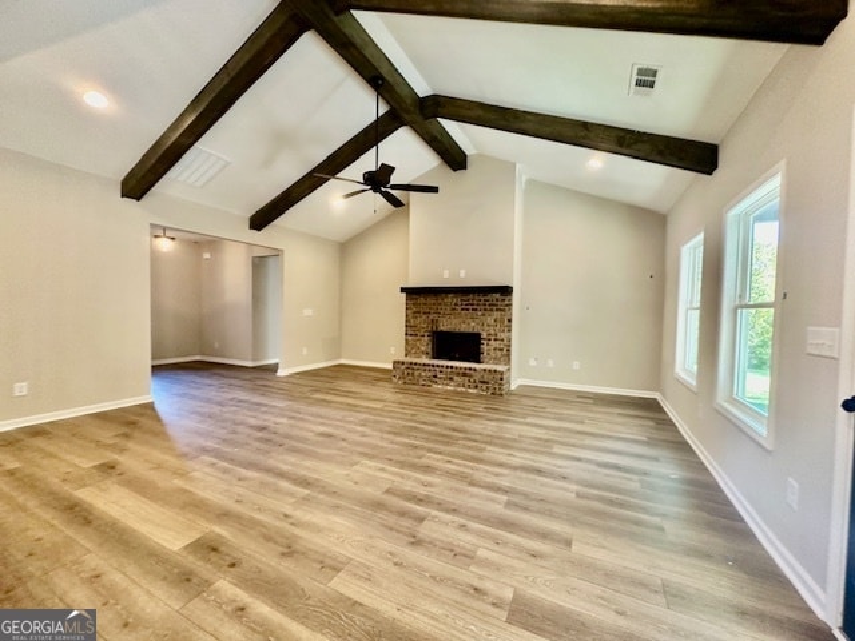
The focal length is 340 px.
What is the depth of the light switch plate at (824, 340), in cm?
150.1
